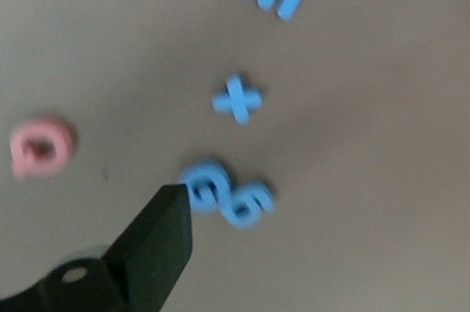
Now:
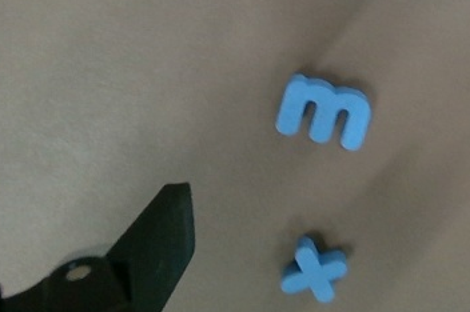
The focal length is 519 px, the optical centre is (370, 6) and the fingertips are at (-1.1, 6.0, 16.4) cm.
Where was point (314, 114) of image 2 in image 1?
out of view
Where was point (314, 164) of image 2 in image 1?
[255, 23]
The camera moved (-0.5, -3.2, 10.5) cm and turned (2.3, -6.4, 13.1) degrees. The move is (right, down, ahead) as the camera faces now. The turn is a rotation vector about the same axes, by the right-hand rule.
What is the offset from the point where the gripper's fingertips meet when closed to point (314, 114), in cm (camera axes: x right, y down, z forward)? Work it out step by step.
Match in image 1: out of view, so can't triangulate
Depth: about 21.8 cm
Right of the camera = (x - centre x) * depth / focal length = (314 - 370) * 21.8 / 519 = -2.4 cm
Down from the camera = (y - centre y) * depth / focal length = (114 - 6) * 21.8 / 519 = 4.5 cm
From the fingertips = (right, down, depth) - fingertips = (-2.4, 4.5, 21.8) - (-1.1, 6.0, 16.4) = (-1.3, -1.5, 5.4) cm
Would closing now pinch that exact spot? no
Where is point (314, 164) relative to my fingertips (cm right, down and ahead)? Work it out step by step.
Match in image 1: (255, 23)
Lens distortion: small
Corrected for the turn = (255, 23) rotated by (-2.3, 6.4, -13.1) degrees = (323, 62)
Disparity in y = 62 - 164 = -102 px
Pixels from centre = 62 - 6 = 56 px
Depth = (focal length * move down - pixels from centre * move ahead) / disparity = (519 * (-3.2) - 56 * 10.5) / (-102) = (-1660.8 - 588) / (-102) = -2248.8 / (-102) = 22.0 cm
Right of the camera = (x - centre x) * depth / focal length = (314 - 370) * 22.0 / 519 = -2.4 cm
Down from the camera = (y - centre y) * depth / focal length = (164 - 6) * 22.0 / 519 = 6.7 cm
From the fingertips = (right, down, depth) - fingertips = (-2.4, 6.7, 22.0) - (-1.1, 6.0, 16.4) = (-1.3, 0.7, 5.6) cm
Would closing now pinch that exact spot? no
